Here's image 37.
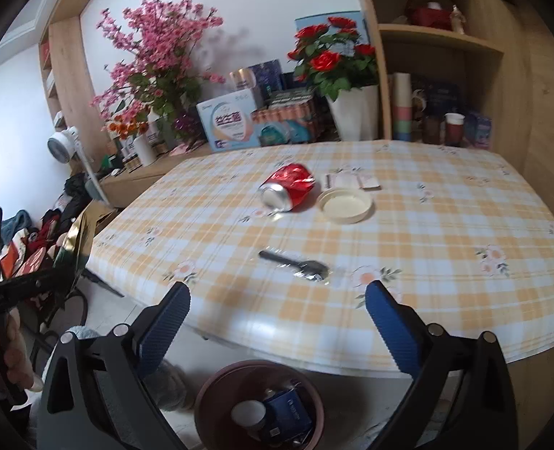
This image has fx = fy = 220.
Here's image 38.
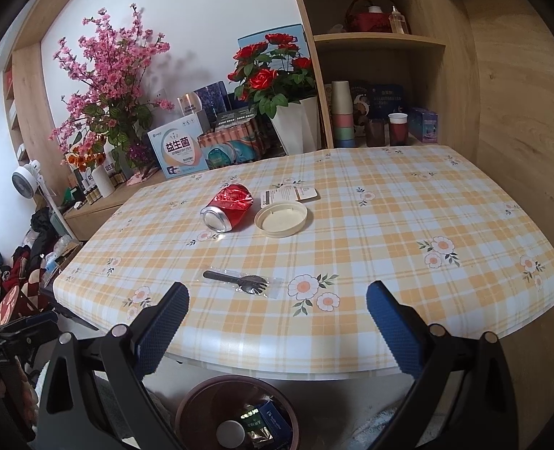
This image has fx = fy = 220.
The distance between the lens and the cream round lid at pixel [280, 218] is forty centimetres.
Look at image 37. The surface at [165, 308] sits nine centimetres from the camera.
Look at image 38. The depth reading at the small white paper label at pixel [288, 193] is forty-four centimetres.
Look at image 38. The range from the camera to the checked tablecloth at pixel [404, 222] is thirty-two centimetres.
